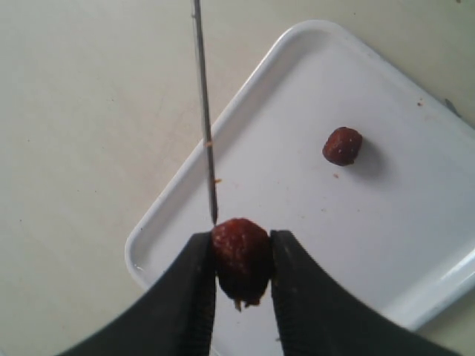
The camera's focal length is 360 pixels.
Prompt: Would the wrinkled red-brown date seen at column 241, row 244 make it through a 30 mm-wide passage? (yes/no)
Response: Yes.

Prompt: How long do you think the wrinkled red-brown date seen at column 241, row 244 is, in millimeters?
Response: 25 mm.

Prompt: Estimate the distance from the camera to the wrinkled red-brown date seen at column 241, row 244. (in millimeters)
Response: 107 mm.

